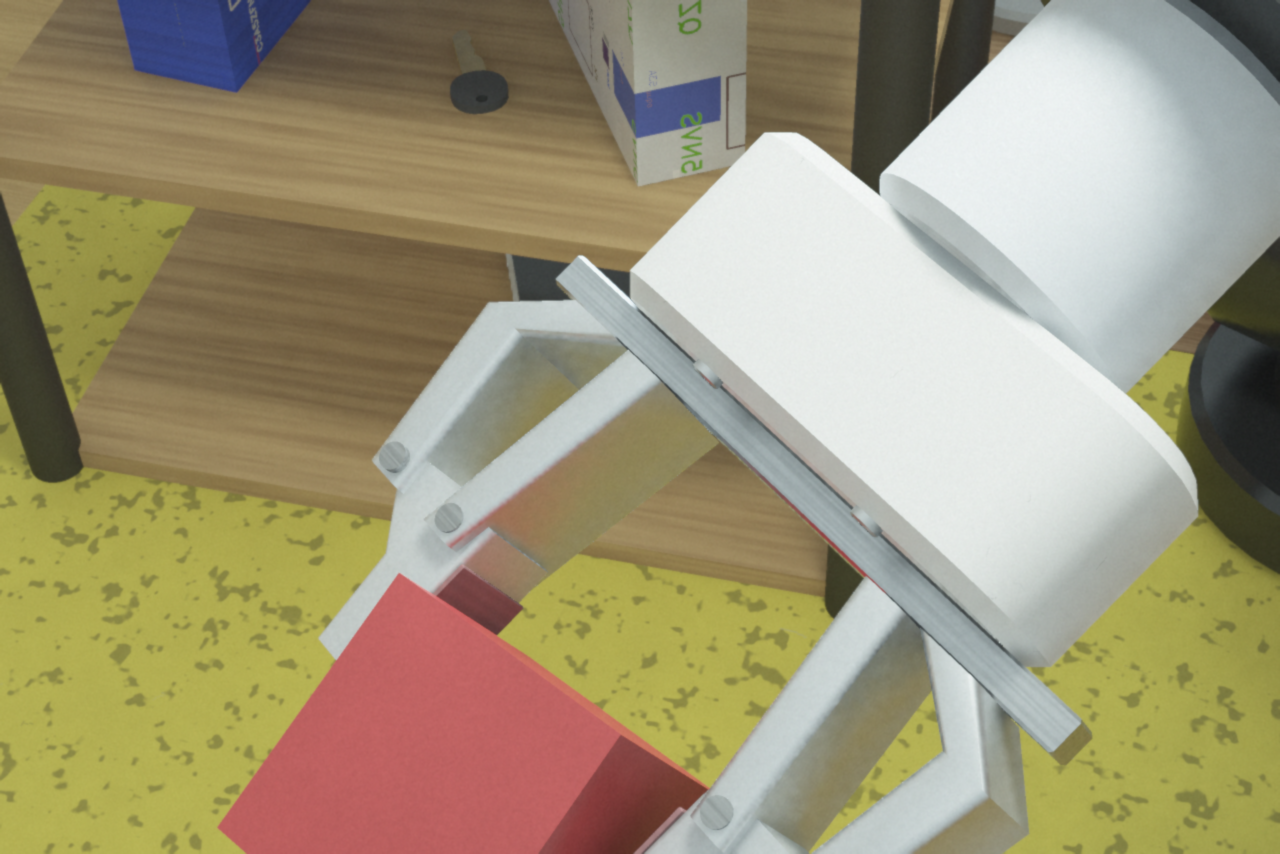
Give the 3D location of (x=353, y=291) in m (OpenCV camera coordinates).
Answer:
(-0.115, -0.054, 0.840)

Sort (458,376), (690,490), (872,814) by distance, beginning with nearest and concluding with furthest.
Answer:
(872,814) → (458,376) → (690,490)

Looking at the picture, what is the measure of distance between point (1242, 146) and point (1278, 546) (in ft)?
1.57

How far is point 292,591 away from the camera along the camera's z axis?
747mm

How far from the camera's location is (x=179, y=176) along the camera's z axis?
0.67 m

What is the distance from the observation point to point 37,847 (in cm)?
67.6

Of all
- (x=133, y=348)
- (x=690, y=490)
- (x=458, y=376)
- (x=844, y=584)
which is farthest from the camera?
(x=133, y=348)

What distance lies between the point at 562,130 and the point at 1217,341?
26.3 centimetres

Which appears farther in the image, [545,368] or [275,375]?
[275,375]

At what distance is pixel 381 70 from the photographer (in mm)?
705

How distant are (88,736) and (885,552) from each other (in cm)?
48.1

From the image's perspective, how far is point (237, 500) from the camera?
0.78m

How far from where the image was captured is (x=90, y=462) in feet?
2.58

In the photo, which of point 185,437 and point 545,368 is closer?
point 545,368

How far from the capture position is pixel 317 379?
806mm

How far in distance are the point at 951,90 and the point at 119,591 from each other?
38.0cm

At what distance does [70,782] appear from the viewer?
0.69 metres

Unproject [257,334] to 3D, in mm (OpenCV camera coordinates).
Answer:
(-151, -36, 824)

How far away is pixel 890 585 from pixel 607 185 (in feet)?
1.28

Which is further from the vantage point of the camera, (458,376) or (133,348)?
(133,348)

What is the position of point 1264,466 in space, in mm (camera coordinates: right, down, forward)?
(218, 14, 728)

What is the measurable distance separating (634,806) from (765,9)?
1.582 ft

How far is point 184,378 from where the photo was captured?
80.8 cm
